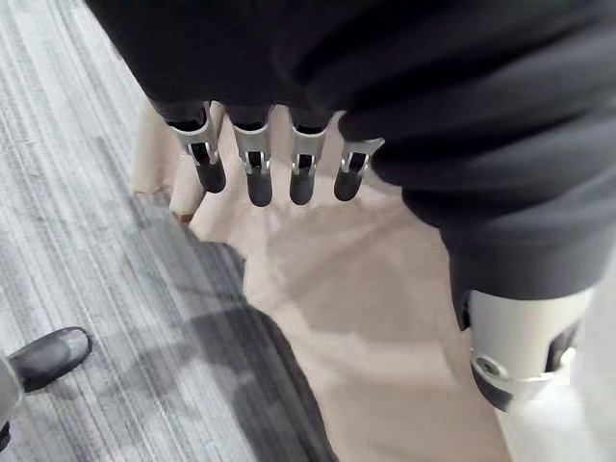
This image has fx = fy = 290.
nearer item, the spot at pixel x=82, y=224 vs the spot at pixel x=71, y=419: the spot at pixel x=71, y=419
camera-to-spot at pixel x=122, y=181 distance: 0.597 m
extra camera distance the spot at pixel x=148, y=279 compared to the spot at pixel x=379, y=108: 0.517 m
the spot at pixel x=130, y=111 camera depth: 0.639 m
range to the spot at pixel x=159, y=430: 0.515 m
